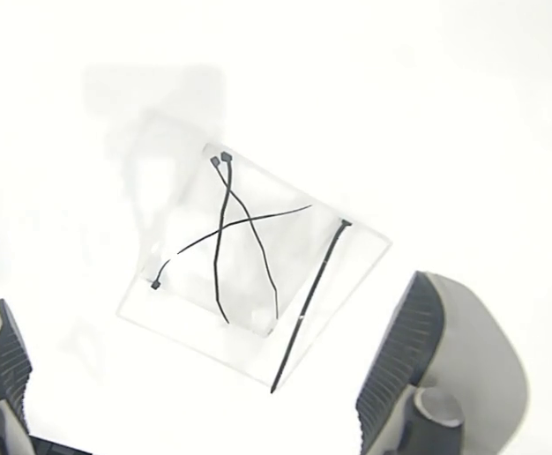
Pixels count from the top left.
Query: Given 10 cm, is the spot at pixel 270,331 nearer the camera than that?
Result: nope
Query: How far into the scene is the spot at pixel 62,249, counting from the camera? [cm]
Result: 19.8
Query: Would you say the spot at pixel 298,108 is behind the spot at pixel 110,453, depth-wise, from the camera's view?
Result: nope
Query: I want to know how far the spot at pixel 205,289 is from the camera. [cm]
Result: 21.7
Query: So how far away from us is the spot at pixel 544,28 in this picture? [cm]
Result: 20.4
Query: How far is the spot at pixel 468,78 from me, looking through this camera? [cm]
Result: 20.6
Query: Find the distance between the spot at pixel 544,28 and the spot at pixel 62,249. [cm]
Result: 24.6
